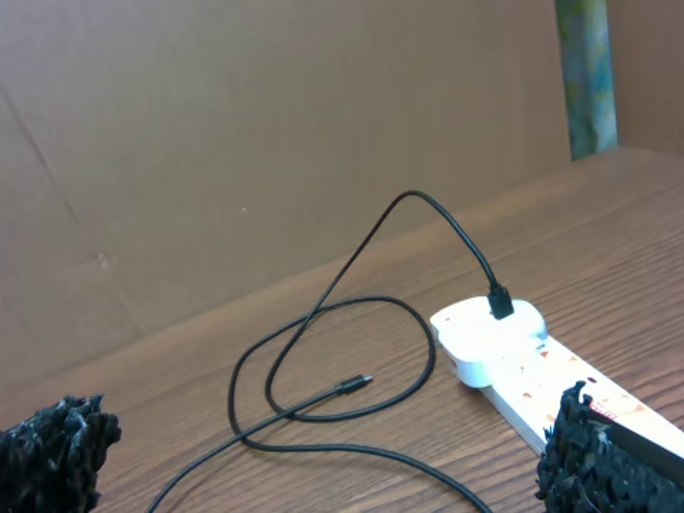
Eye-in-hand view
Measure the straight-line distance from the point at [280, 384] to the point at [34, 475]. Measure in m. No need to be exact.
0.37 metres

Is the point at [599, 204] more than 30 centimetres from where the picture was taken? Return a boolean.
True

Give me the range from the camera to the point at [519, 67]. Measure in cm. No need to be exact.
63 centimetres

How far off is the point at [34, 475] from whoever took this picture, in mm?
72 millimetres

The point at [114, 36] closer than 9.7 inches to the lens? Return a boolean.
False

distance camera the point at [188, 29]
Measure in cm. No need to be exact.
52 centimetres

